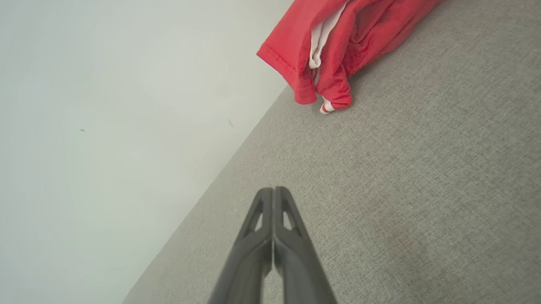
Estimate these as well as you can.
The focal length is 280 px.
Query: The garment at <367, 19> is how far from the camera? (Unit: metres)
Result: 0.250 m
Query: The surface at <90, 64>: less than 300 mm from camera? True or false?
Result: false
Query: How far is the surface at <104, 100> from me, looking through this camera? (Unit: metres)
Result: 0.581 m
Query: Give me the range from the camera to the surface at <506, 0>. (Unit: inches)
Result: 7.8 in
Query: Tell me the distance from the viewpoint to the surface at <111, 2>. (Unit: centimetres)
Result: 51.9 cm
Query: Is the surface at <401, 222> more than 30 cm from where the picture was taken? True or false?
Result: false
